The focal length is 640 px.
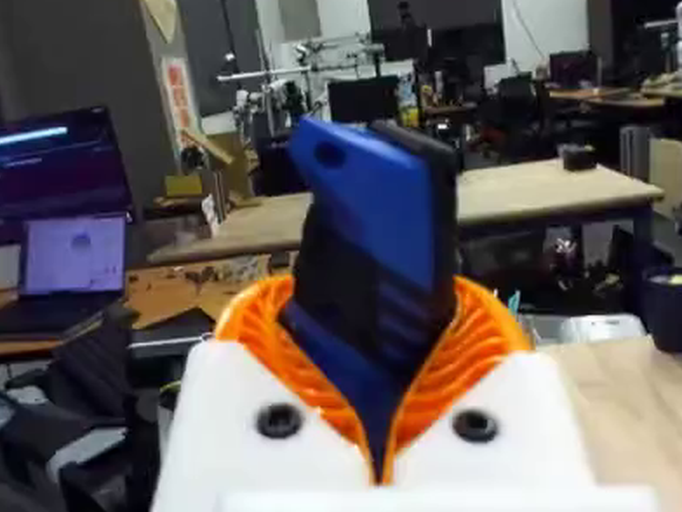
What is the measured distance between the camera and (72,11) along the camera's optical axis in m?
3.75

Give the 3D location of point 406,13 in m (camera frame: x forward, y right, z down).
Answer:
(5.814, 0.602, -2.237)

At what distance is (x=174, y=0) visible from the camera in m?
4.39

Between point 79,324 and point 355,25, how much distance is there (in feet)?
17.47

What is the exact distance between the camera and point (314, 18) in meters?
6.46

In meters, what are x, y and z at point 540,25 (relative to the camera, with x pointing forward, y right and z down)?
(6.166, 1.959, -2.269)

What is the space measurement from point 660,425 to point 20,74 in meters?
4.09

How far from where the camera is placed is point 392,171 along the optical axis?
164mm

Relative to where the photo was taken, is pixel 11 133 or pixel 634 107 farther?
pixel 634 107

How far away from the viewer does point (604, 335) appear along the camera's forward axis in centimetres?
94.8

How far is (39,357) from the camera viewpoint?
1.63 m

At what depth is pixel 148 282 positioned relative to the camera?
2163mm

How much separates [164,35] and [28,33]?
0.77 meters

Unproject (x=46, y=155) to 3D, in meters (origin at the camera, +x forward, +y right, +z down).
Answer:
(2.134, -0.973, -0.332)

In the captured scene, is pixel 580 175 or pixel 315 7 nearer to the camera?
pixel 580 175

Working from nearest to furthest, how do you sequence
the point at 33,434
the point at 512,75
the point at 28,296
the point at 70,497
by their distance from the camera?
the point at 70,497
the point at 33,434
the point at 28,296
the point at 512,75

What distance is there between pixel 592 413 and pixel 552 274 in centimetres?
217.0

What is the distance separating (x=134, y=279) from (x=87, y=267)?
0.20 m

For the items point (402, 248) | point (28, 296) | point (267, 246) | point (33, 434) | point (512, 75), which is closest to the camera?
point (402, 248)

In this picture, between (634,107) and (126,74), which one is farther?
(634,107)

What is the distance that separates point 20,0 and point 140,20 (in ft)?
2.31

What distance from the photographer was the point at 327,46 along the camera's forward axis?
19.955 feet

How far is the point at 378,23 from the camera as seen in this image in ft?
20.10
